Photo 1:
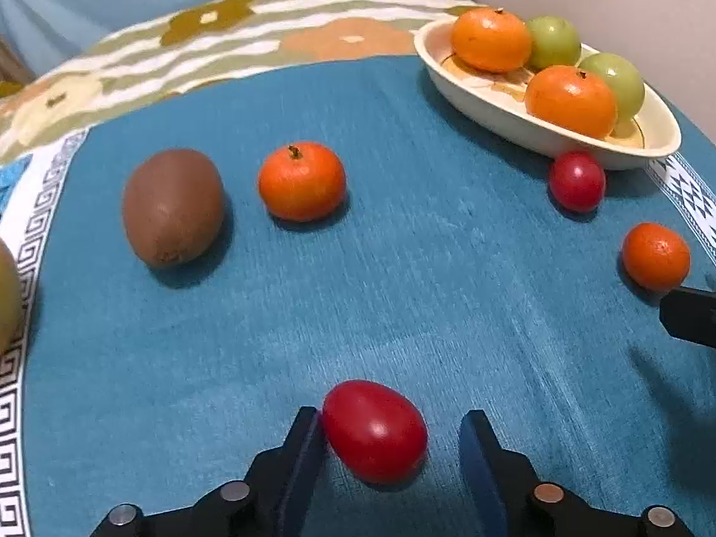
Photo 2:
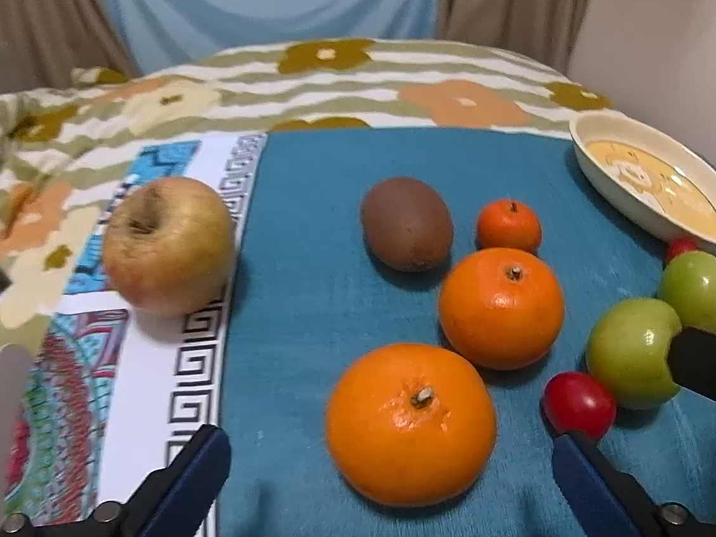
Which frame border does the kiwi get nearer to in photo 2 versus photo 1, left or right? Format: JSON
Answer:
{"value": "right"}
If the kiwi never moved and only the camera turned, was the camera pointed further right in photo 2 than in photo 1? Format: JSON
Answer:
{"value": "no"}
